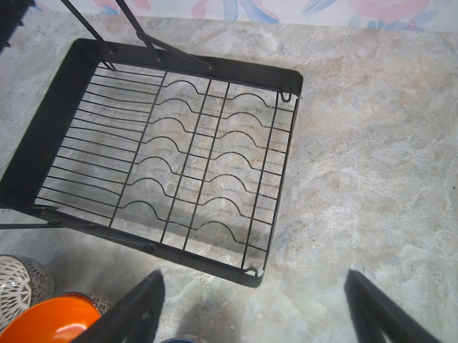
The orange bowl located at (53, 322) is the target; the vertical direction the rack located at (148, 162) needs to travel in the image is down.
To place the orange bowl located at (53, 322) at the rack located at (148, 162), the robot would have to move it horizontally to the right in the image.
